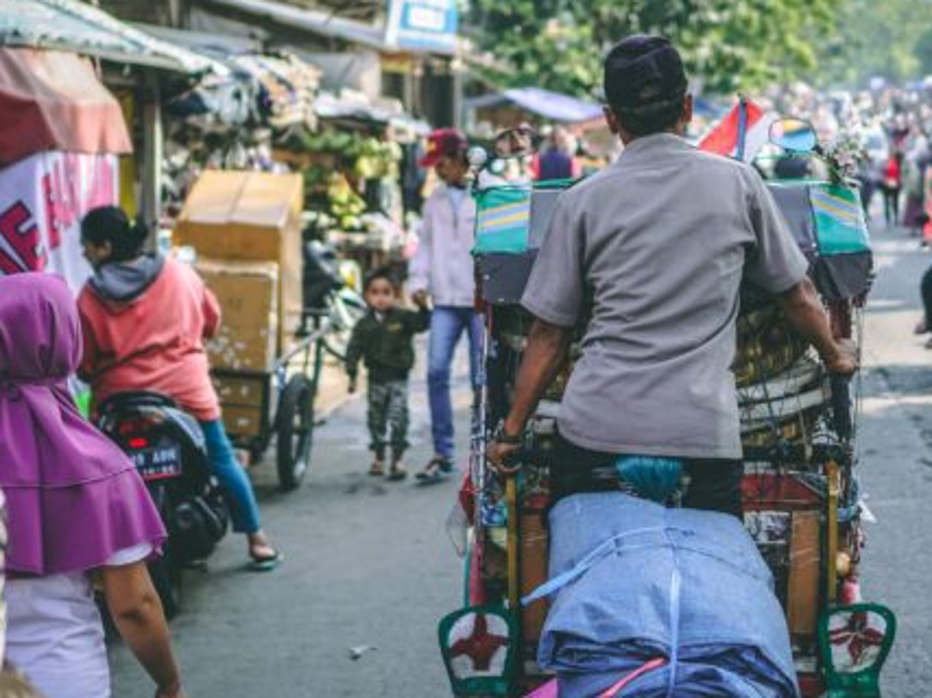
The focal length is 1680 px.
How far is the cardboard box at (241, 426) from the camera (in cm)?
914.1
